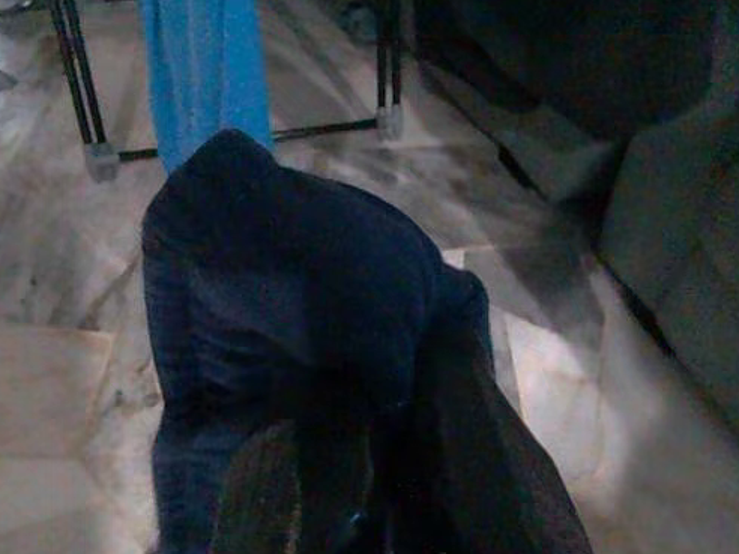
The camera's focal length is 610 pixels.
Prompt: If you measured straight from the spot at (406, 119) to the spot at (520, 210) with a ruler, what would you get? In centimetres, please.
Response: 31.4

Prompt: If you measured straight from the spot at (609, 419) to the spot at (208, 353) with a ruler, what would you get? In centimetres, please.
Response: 86.2

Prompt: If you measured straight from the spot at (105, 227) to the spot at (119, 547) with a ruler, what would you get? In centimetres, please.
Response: 49.4

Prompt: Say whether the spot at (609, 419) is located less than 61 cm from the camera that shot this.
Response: No.

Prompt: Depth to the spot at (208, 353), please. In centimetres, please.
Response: 9.7

